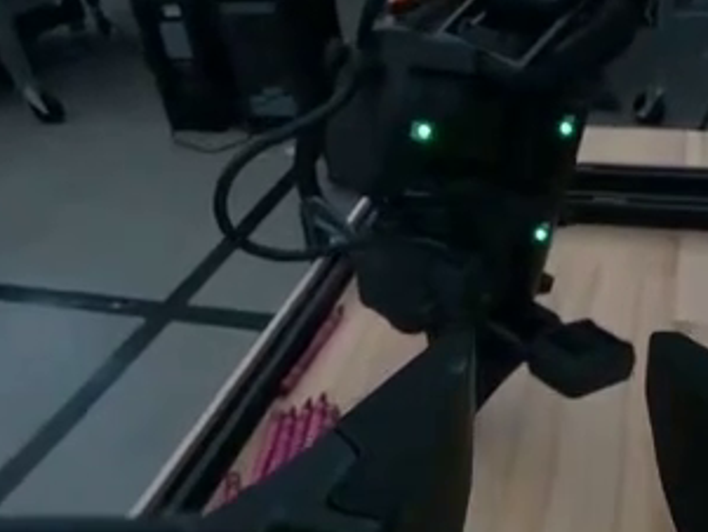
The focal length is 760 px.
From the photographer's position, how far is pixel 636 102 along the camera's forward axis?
105.09 inches

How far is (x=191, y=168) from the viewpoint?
9.332 feet

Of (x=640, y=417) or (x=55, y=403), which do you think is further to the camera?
(x=55, y=403)

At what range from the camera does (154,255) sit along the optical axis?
2386 millimetres

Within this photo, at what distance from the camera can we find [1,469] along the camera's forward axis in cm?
175.4

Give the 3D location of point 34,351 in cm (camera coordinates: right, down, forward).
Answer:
(-77.4, 21.0, 208.2)

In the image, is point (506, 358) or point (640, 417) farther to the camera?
point (640, 417)

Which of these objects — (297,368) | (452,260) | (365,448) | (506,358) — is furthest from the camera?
(297,368)

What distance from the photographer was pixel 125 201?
2.713 m

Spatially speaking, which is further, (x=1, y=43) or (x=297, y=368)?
(x=1, y=43)

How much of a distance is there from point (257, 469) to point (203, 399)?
139.1 centimetres

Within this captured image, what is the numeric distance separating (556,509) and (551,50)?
23.7 cm

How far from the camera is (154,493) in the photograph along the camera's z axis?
0.444 meters

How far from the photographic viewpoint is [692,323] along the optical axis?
19.23 inches

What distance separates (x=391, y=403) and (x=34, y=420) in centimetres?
194.1

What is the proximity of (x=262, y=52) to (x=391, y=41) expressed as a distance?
2.616m

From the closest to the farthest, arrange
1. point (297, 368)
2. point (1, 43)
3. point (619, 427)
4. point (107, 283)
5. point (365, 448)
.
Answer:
point (365, 448) → point (619, 427) → point (297, 368) → point (107, 283) → point (1, 43)

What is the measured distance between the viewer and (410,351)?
524 millimetres

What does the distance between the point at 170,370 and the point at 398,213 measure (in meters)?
1.652

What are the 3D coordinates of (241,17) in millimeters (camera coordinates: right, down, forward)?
(-385, -876, 2777)

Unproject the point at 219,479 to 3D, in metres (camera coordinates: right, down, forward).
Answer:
(-0.074, 0.121, 0.463)

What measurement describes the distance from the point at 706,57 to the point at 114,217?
231.4cm

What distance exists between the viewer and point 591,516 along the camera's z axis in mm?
387
